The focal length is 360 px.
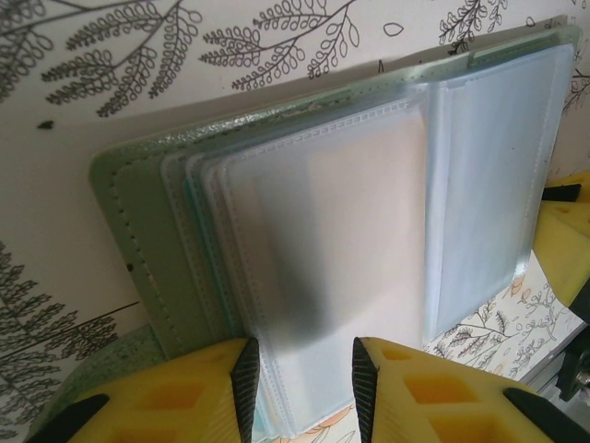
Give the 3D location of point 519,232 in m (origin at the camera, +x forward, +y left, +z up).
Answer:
(0.144, -0.090, -0.004)

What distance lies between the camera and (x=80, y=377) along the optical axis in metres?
0.078

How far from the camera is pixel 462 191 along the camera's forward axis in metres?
0.115

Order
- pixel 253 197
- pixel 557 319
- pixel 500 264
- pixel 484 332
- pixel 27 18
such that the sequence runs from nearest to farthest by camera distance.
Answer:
pixel 27 18 → pixel 253 197 → pixel 500 264 → pixel 484 332 → pixel 557 319

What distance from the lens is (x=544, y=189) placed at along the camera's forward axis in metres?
0.157

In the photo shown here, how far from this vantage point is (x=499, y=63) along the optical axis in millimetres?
108

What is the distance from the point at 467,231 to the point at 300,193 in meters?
0.074

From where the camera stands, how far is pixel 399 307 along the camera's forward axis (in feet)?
0.389

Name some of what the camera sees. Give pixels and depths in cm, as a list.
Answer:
- frosted sleeves [323,240]: 8.9 cm

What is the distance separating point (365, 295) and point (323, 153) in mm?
47

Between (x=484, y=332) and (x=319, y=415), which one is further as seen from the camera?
(x=484, y=332)

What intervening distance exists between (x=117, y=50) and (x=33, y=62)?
0.041 ft

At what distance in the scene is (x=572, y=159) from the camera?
16.8 cm

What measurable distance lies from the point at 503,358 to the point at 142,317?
22.0cm

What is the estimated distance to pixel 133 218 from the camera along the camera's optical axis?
69 millimetres

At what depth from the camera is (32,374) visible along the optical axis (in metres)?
0.073

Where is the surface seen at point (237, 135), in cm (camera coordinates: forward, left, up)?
(7.4, 1.2, 1.8)

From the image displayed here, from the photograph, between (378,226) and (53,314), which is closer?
(53,314)
